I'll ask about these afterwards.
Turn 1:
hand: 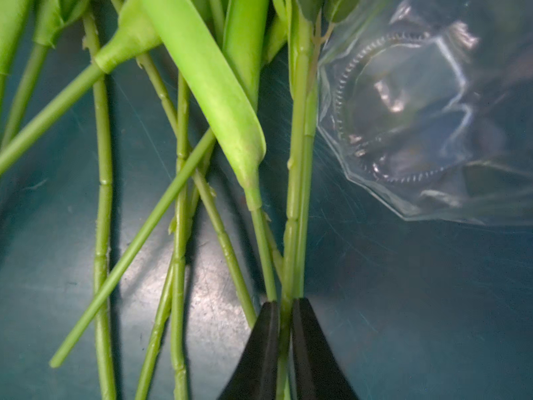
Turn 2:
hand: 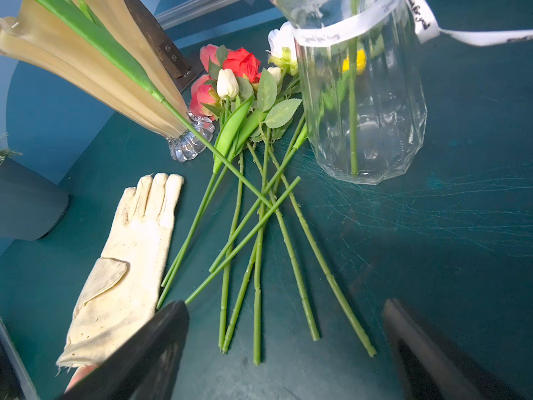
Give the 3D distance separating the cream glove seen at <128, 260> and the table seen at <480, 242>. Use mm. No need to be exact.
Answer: 408 mm
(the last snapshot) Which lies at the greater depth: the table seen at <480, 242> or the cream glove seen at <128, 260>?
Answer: the cream glove
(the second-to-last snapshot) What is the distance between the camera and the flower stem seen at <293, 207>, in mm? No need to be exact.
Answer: 112 mm
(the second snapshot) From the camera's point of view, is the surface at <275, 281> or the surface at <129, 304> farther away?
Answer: the surface at <129, 304>
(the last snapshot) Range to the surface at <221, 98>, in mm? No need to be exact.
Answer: 359 mm
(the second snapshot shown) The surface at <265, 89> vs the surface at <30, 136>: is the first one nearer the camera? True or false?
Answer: true
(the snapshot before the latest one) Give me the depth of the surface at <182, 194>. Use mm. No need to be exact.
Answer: 118 mm
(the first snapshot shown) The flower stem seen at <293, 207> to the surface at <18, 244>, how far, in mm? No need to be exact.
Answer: 147 mm
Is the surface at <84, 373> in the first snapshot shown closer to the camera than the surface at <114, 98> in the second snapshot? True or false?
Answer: true
